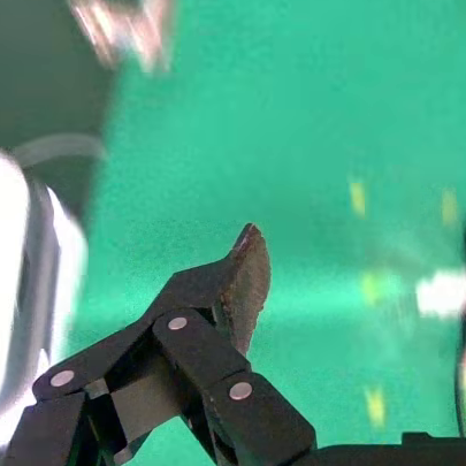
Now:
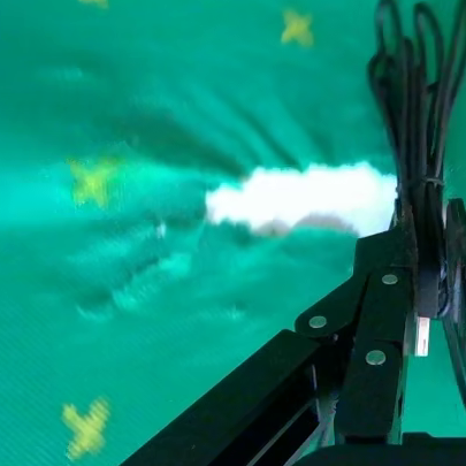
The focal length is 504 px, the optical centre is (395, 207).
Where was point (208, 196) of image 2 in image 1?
[418, 291]
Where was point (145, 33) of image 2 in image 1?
[381, 215]
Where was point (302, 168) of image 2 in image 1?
[459, 275]
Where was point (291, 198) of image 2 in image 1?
[456, 291]
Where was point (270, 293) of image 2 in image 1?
[452, 340]
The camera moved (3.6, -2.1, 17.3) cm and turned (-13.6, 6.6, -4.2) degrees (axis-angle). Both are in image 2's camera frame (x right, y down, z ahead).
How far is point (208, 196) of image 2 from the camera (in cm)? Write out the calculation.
Same point in image 1: (418, 291)
Lens distortion: small
With the camera's turn undone = (418, 291) rotated by (13.6, -6.6, 4.2) degrees = (358, 170)
Parallax in x = 358 - 208 = 150 px
Pixels from centre = 358 - 395 = -37 px
Depth = (focal length · move right - pixels from centre · move ahead) / parallax = (504 · 3.6 - (-37) · 17.3) / 150 = (1814.4 - (-640.1)) / 150 = 2454.5 / 150 = 16.4 cm
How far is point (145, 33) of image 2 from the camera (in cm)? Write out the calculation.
Same point in image 1: (381, 215)
Lens distortion: small
With the camera's turn undone = (381, 215) rotated by (13.6, -6.6, 4.2) degrees = (325, 90)
Parallax in x = 325 - 145 = 180 px
Pixels from centre = 325 - 395 = -70 px
Depth = (focal length · move right - pixels from centre · move ahead) / parallax = (504 · 3.6 - (-70) · 17.3) / 180 = (1814.4 - (-1211)) / 180 = 3025.4 / 180 = 16.8 cm
